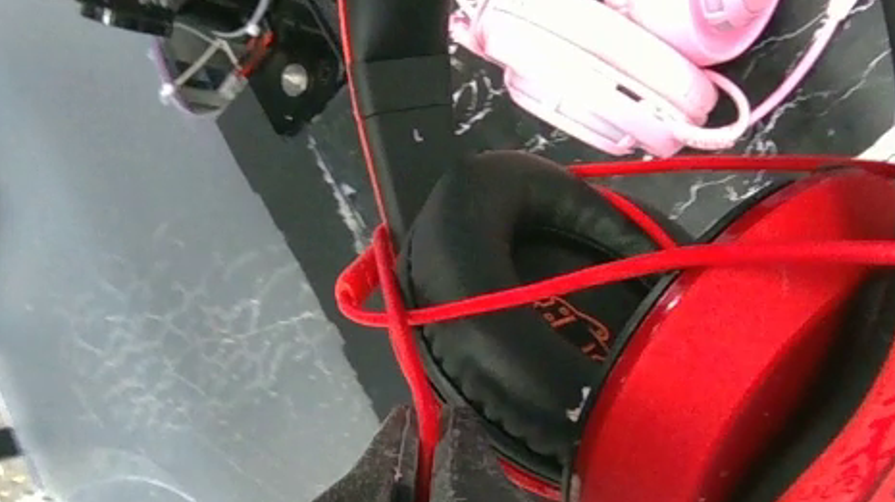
Q: What lateral offset do the fingertips have to make up to be aligned with the red ear cup at (x=726, y=352)? No need to be exact.
A: right: 5 cm
Q: What's the distance between the gripper's fingertips and the pink headphones at (x=607, y=60)? No need to be exact.
A: 22 cm
Q: If the gripper were to line up with the red headphones at (x=736, y=401), would it shift left or right?
A: right
